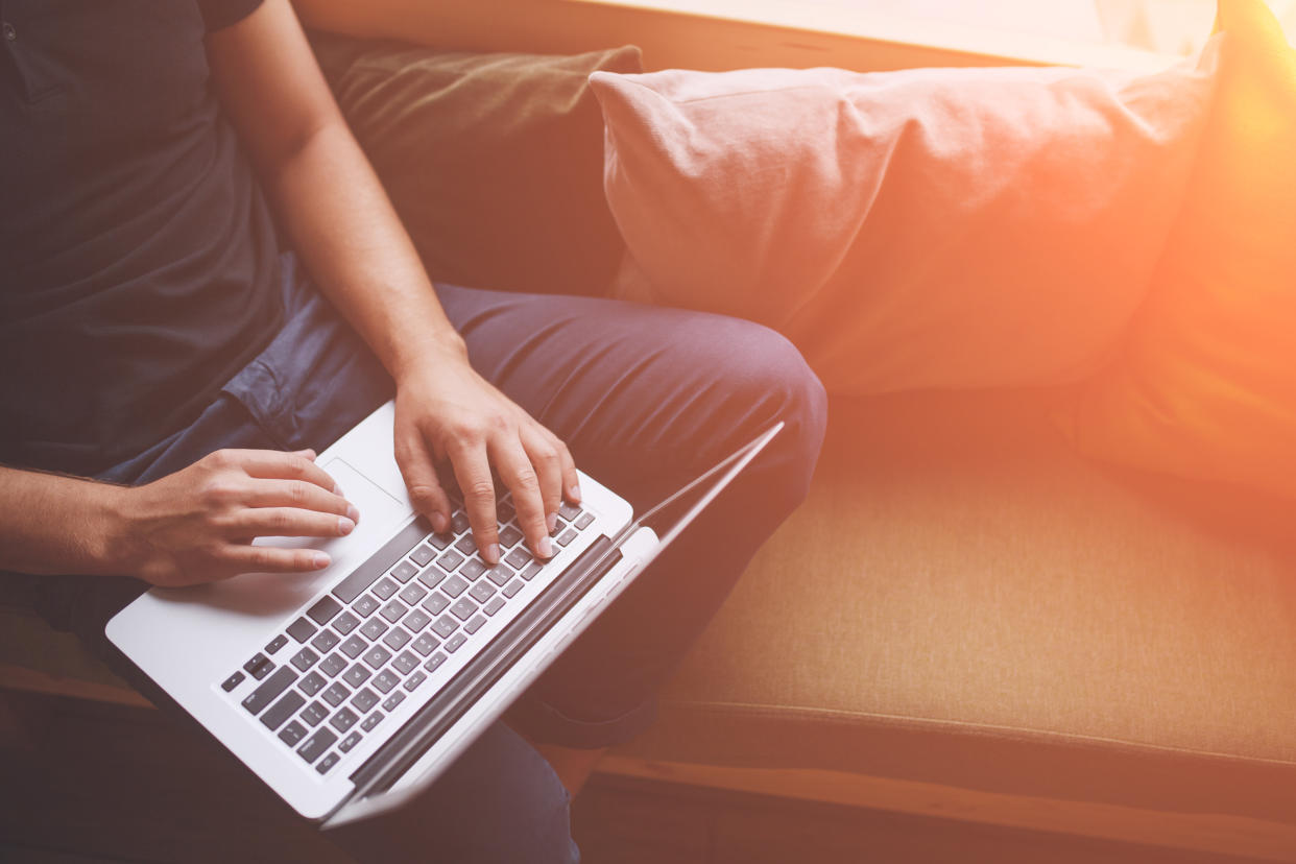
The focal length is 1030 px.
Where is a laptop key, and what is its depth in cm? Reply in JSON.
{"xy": [380, 561], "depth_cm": 73.4}
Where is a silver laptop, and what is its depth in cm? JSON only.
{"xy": [387, 631], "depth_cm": 71.3}
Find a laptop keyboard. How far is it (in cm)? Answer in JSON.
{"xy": [389, 632], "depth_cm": 71.3}
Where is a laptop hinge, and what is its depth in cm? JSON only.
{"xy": [485, 669], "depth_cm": 69.9}
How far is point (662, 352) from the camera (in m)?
0.833
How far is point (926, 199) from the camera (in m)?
0.817
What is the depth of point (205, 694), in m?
0.676
